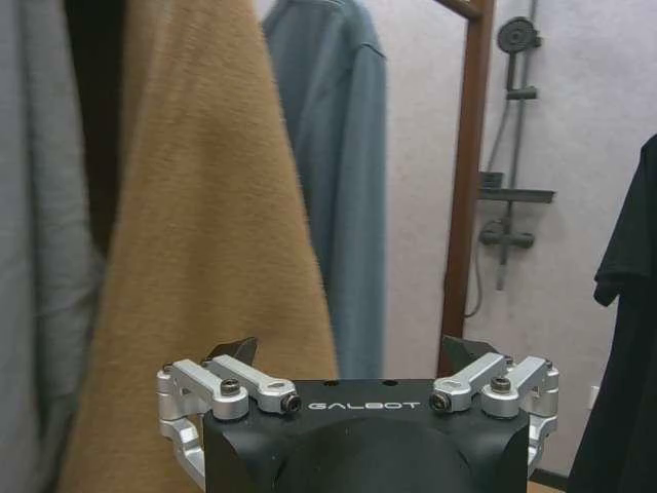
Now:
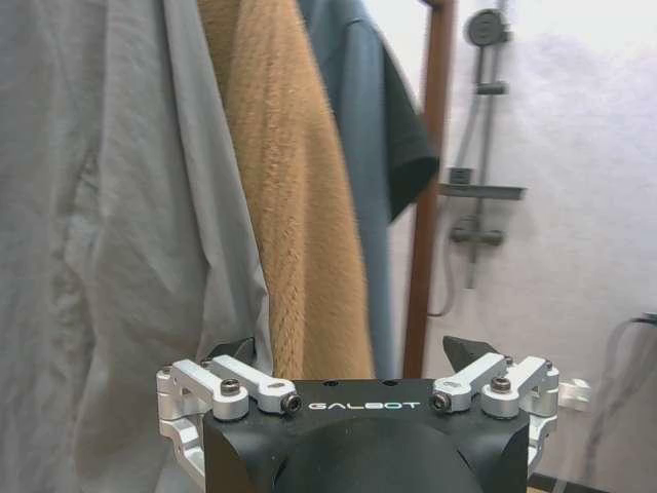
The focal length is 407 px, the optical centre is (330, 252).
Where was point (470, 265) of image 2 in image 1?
[500, 267]
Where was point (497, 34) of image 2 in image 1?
[528, 40]
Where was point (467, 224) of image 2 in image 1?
[497, 227]
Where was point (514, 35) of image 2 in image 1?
[546, 40]
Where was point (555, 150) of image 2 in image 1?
[587, 153]
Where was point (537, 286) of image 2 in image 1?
[568, 288]
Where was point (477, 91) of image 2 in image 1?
[508, 97]
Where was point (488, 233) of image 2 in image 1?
[518, 236]
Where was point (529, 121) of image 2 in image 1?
[560, 125]
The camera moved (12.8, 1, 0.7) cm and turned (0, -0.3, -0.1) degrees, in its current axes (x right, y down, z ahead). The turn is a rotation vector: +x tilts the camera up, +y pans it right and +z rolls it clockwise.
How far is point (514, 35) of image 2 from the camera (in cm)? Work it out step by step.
Same point in image 1: (546, 40)
Lens distortion: small
With the camera's turn undone = (546, 40) rotated by (0, 0.3, 0.1) degrees = (549, 40)
Shift in x = 549 - 514 = 35 px
Pixels from centre = 549 - 330 = 219 px
Depth = (focal length * move right - pixels from centre * move ahead) / shift = (407 * 12.8 - 219 * 0.7) / 35 = (5209.6 - 153.3) / 35 = 5056.3 / 35 = 144.5 cm
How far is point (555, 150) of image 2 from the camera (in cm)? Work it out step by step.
Same point in image 1: (587, 153)
Lens distortion: small
With the camera's turn undone = (587, 153) rotated by (0, 0.3, 0.1) degrees = (590, 153)
Shift in x = 590 - 555 = 35 px
Pixels from centre = 590 - 330 = 260 px
Depth = (focal length * move right - pixels from centre * move ahead) / shift = (407 * 12.8 - 260 * 0.7) / 35 = (5209.6 - 182) / 35 = 5027.6 / 35 = 143.6 cm
